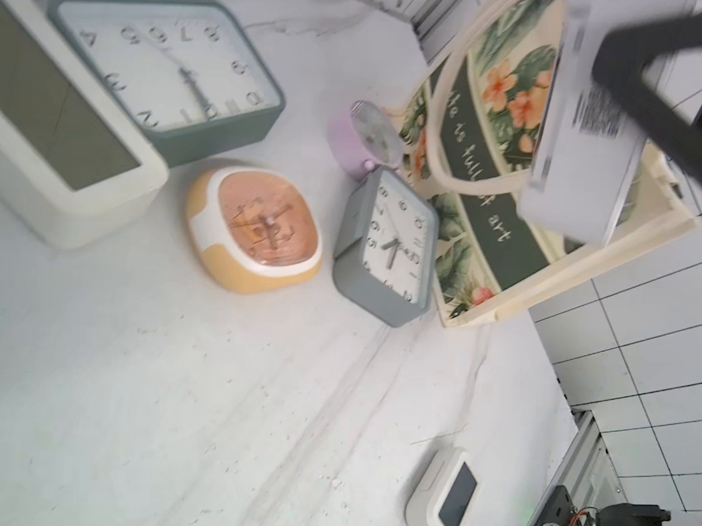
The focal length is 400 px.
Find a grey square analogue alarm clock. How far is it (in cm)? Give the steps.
Location: (388, 234)
Opposite edges: (378, 317), (393, 170)
Apparent span = √((393 - 378)² + (317 - 170)²) = 148 px
True span ≈ 15.4 cm
Depth = focal length × true span / apparent span = 400 × 15.4 / 148 = 41.6 cm
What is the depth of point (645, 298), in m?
0.632
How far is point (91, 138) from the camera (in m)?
0.233
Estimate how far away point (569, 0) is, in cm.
14.9
